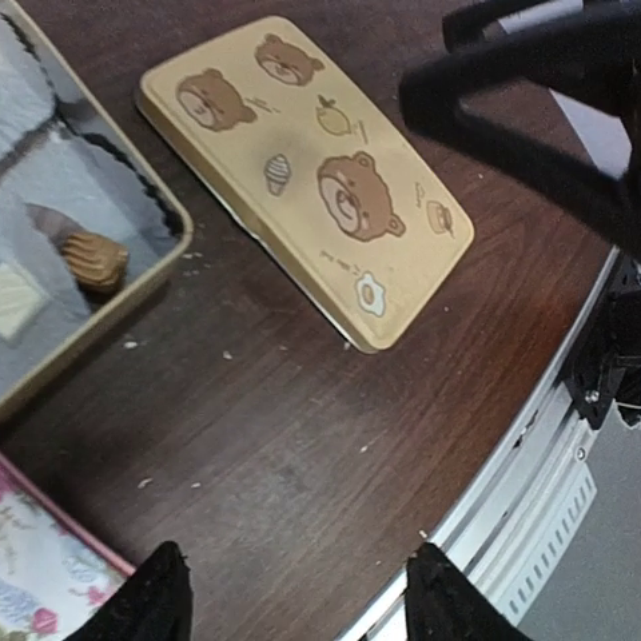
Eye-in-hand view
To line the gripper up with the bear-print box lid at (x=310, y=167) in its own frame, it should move 0.2 inches to the right and 2.9 inches up.
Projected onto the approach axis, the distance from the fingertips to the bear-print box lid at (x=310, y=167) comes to 7.0 inches.
